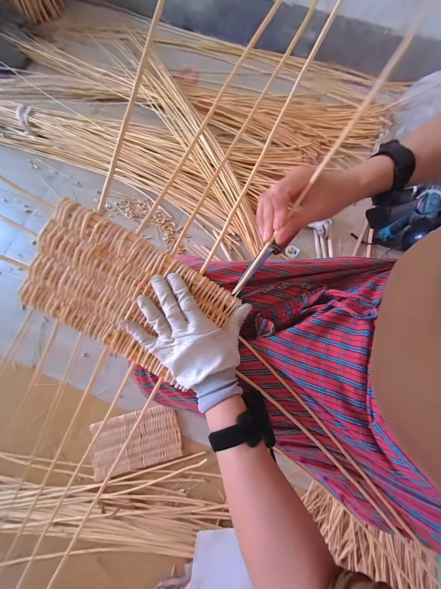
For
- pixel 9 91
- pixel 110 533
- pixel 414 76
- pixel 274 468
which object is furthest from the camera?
pixel 9 91

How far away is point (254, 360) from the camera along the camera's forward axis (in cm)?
33.0

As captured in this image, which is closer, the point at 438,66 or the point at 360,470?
the point at 360,470

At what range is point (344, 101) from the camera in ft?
3.382

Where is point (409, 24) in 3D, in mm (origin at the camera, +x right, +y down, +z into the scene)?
(809, -1157, 874)

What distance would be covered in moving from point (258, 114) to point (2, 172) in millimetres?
1355

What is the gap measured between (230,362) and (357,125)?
4.128 ft

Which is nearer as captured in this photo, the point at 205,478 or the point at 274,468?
the point at 274,468

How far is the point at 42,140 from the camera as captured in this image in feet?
3.489

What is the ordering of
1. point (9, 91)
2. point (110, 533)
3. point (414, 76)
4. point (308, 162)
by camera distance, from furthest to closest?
point (9, 91) → point (414, 76) → point (308, 162) → point (110, 533)

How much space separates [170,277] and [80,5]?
100.14 inches

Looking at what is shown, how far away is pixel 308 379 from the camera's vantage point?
0.959 ft

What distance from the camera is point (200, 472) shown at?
686 millimetres

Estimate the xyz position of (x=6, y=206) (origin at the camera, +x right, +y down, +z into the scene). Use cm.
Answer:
(-107.3, -43.9, 102.1)

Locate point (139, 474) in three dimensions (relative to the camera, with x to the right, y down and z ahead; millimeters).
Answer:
(-276, 610, 692)

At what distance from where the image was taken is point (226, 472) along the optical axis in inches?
9.55

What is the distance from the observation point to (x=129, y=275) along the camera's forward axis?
0.299 m

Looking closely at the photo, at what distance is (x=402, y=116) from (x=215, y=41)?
118.6cm

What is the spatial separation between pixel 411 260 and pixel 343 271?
0.125 metres

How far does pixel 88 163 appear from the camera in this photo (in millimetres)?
1019

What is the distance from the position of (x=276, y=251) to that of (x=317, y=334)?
14.0cm

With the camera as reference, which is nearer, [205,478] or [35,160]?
[205,478]

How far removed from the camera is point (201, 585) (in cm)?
60.6
